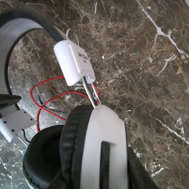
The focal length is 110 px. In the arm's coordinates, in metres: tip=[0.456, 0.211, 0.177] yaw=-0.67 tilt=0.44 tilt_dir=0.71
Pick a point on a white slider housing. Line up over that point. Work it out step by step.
White slider housing: pixel (72, 62)
Going straight down, the gripper lands at: (101, 153)
Error right in the image ≈ -0.023 m
Error up in the image ≈ 0.072 m
Image right, in the arm's axes = (cos(yaw), sin(yaw)) = (cos(-0.67), sin(-0.67)) = (0.784, -0.621)
Image up, in the arm's axes = (-sin(yaw), cos(yaw)) = (0.621, 0.784)
Move = error right × image right + error up × image up = -0.023 × (0.784, -0.621) + 0.072 × (0.621, 0.784) = (0.027, 0.071) m
New position = tip + move = (0.456, 0.211) + (0.027, 0.071) = (0.483, 0.282) m
Length of the move = √(0.027² + 0.071²) = 0.076 m
Already lined up (within 0.02 m)? 0.076 ≥ 0.02, so no
